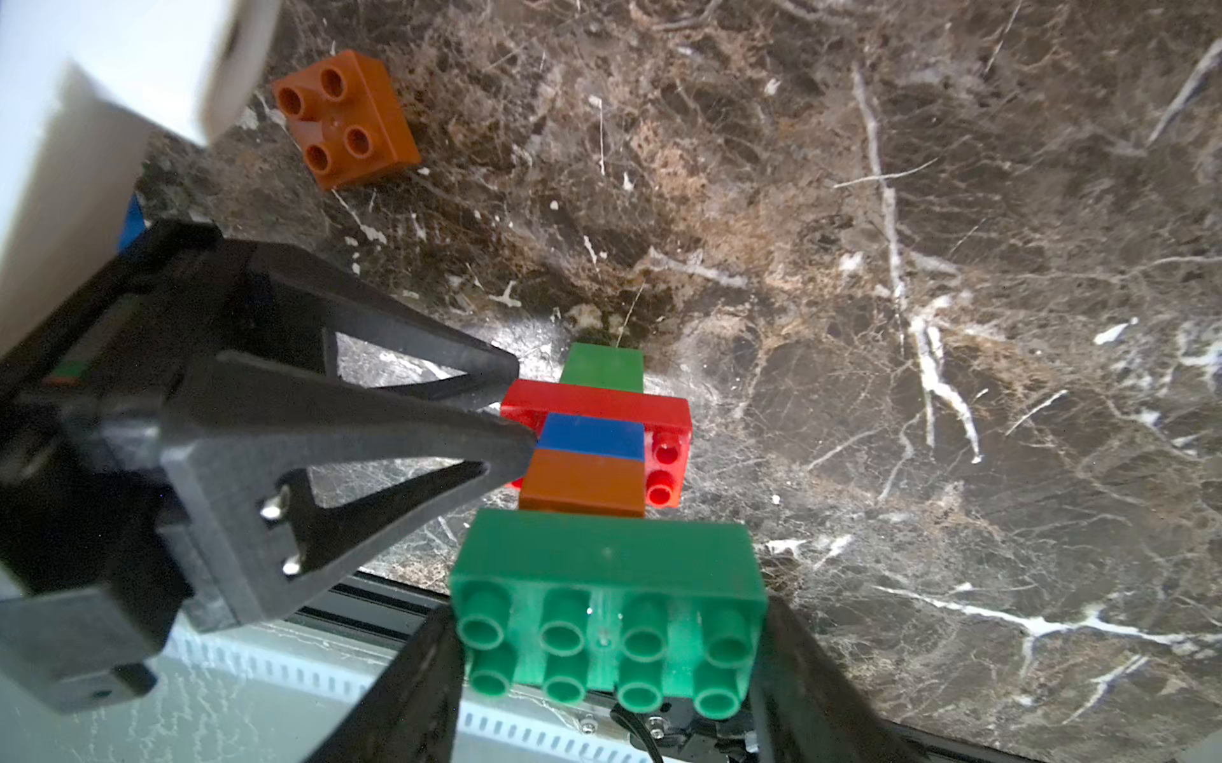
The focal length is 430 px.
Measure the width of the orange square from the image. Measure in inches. 1.4 inches.
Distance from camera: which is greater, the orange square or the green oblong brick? The orange square.
